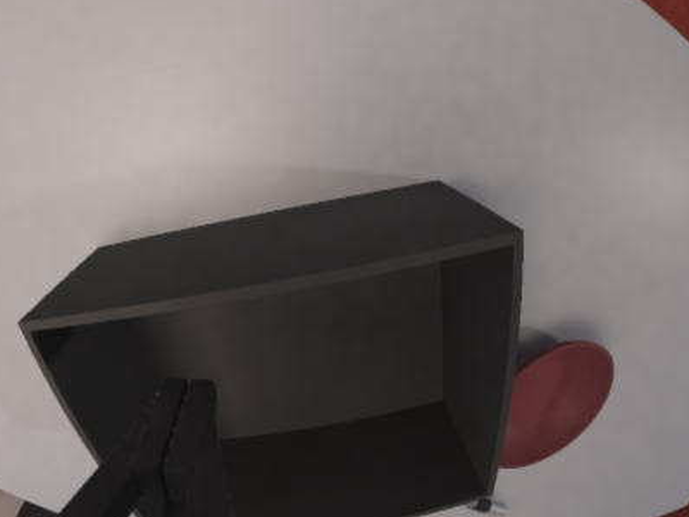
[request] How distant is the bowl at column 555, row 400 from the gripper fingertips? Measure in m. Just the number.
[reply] 0.270
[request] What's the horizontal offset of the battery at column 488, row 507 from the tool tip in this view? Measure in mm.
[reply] right: 202
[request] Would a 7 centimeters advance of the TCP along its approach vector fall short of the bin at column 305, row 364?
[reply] yes
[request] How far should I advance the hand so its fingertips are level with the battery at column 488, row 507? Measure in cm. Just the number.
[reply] 8.9
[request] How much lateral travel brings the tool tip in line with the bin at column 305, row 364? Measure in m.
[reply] right: 0.041
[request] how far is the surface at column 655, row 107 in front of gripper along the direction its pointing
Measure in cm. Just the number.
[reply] 9.7
